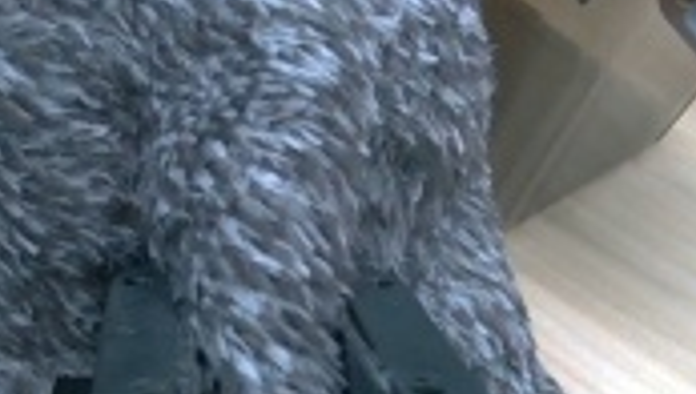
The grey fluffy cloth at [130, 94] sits 9.1 centimeters from the camera.
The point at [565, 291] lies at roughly 27.6 centimeters from the camera.
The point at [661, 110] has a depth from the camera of 28.9 centimeters.
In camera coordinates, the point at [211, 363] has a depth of 7.8 centimeters.
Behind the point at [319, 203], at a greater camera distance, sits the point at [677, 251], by 20.8 centimeters.
